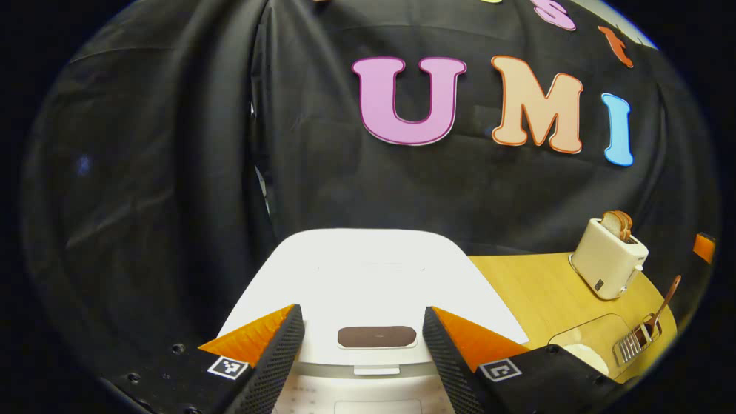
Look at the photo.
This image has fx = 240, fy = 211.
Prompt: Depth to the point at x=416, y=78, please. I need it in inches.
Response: That's 21.8 inches.

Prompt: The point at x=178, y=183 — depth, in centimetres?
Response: That's 40.0 centimetres.

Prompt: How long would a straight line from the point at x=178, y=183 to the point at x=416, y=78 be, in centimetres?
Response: It's about 67.0 centimetres.

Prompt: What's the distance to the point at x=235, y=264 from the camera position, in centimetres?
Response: Approximately 59.4 centimetres.

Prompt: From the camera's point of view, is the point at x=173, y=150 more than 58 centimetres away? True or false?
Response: false

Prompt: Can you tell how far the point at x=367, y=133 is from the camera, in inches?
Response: I'd estimate 25.1 inches.

